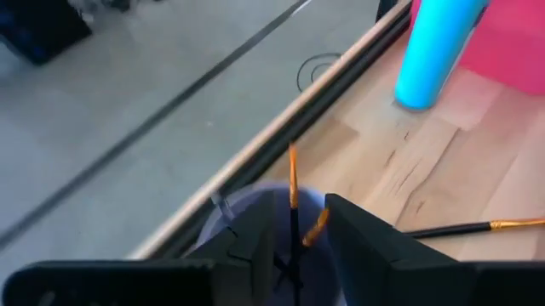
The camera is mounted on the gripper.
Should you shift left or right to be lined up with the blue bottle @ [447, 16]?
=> Easy: right.
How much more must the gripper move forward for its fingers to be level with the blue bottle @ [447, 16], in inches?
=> 5.9 inches ahead.
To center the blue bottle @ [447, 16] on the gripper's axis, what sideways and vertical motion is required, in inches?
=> Shift 5.1 inches to the right and 3.4 inches up.
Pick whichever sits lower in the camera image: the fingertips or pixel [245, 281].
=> In the camera image, pixel [245, 281] appears lower than the fingertips.
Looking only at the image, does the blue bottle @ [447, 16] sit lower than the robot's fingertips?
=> No.
